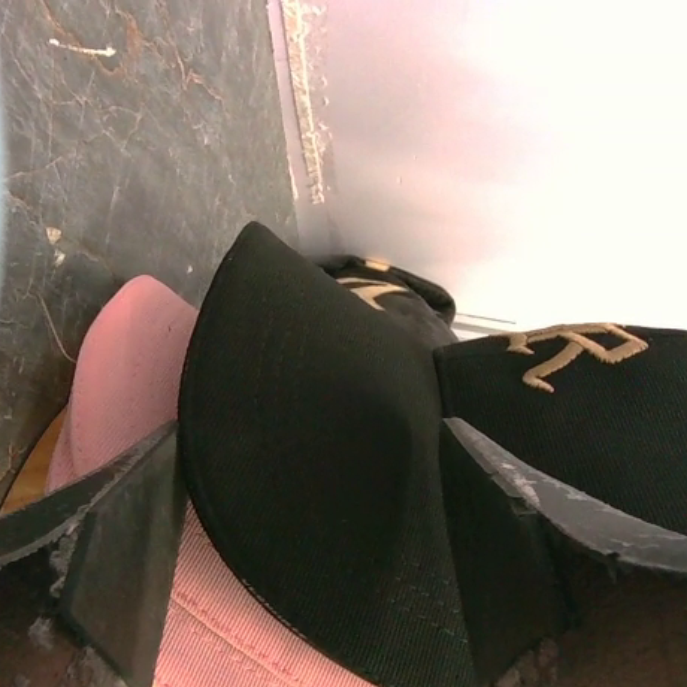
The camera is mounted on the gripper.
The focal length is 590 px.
Input: Measured horizontally, which is nearer the left border of the photo: the black baseball cap @ (393, 489) or the pink hat @ (230, 663)?
Output: The pink hat
Input: In this photo, which edge of the pink hat @ (230, 663) faces toward the black baseball cap @ (393, 489): right or left?
Output: Right
Input: If the photo were flipped upside down, which of the black baseball cap @ (393, 489) or the pink hat @ (230, 663) would end up nearer the bottom edge?
Output: The black baseball cap
